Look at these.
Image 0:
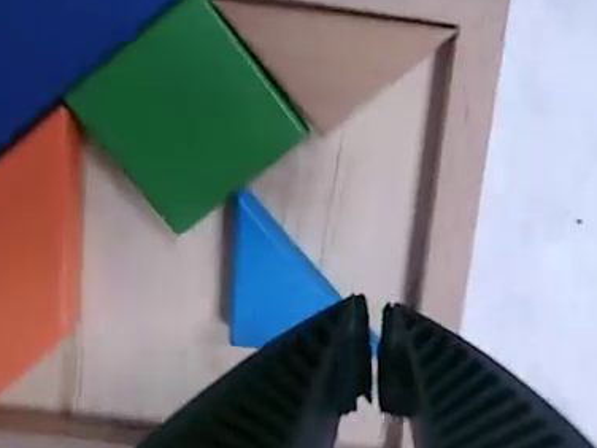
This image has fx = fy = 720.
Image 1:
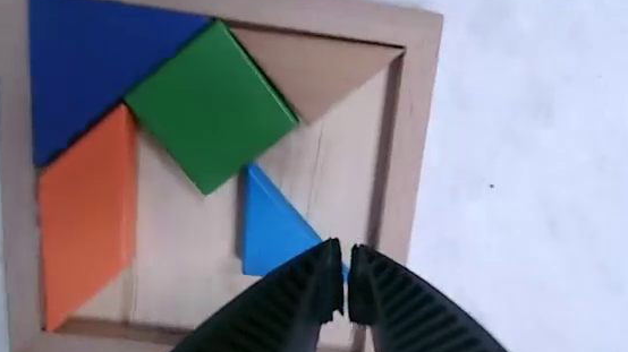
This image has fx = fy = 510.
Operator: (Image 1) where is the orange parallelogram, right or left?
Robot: left
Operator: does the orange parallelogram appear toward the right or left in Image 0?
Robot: left
